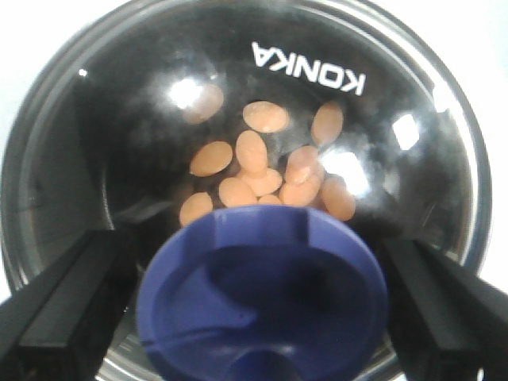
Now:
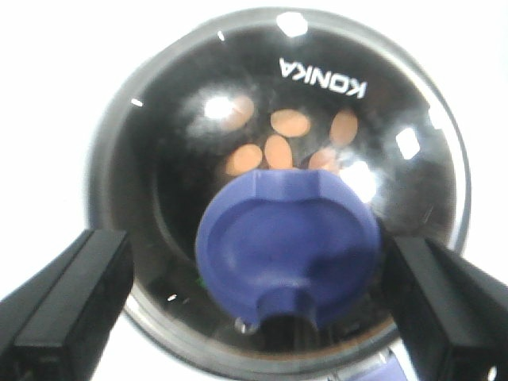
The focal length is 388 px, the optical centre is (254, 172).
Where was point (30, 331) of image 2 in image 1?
on the gripper
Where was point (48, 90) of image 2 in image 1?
out of view
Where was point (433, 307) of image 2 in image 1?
on the gripper
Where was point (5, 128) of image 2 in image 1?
out of view
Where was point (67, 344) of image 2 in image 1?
on the gripper
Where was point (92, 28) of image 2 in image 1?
out of view
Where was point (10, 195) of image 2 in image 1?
out of view
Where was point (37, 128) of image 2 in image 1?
out of view
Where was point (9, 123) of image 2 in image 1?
out of view
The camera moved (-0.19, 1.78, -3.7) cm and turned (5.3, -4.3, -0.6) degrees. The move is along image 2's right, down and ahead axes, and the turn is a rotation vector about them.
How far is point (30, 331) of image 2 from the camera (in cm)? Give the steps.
Same point in image 1: it moves with the camera, so can't triangulate
Estimated depth ≈ 6.8 cm
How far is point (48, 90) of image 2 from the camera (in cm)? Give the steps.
Same point in image 1: out of view, so can't triangulate
Estimated depth ≈ 25.7 cm
